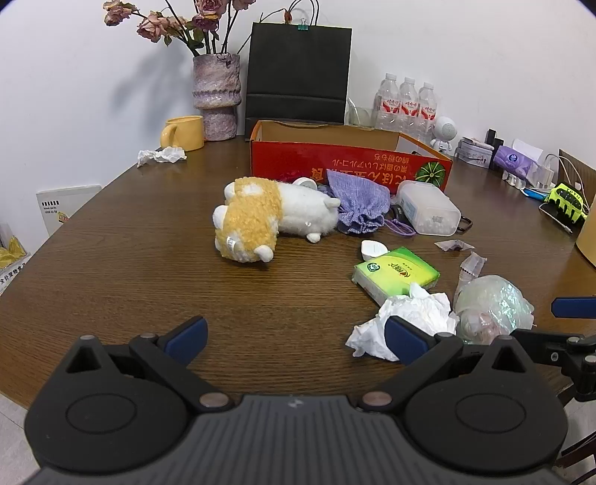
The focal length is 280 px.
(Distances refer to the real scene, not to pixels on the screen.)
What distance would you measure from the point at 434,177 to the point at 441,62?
1.889ft

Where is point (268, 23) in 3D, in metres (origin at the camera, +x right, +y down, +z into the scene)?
(-0.072, -0.563, 0.521)

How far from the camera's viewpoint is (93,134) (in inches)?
28.29

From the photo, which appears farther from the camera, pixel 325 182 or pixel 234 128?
pixel 234 128

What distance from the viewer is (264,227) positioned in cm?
23.5

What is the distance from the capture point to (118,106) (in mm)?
684

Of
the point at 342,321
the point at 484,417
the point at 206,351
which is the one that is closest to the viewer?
the point at 484,417

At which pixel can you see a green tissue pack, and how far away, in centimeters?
[395,274], 22.4 centimeters

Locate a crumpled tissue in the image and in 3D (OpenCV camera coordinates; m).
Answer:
(424, 311), at (0.086, 0.041, 0.170)

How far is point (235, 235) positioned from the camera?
226 millimetres

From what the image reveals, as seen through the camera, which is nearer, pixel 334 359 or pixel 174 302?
pixel 334 359

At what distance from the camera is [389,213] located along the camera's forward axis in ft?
1.199

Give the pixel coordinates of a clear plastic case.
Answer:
(428,207)

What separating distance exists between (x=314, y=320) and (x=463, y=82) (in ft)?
3.077

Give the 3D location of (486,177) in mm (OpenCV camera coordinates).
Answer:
(543, -208, 645)

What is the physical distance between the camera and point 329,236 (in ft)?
1.006

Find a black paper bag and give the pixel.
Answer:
[298,71]

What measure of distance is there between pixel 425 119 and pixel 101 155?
1081mm

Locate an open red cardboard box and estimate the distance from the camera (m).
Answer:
(350, 164), 0.395 m

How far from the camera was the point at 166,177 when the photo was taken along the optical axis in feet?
1.482

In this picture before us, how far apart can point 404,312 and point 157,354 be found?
0.500 feet

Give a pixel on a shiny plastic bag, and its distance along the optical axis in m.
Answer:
(492,308), 0.151 m

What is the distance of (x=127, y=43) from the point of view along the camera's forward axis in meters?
0.570
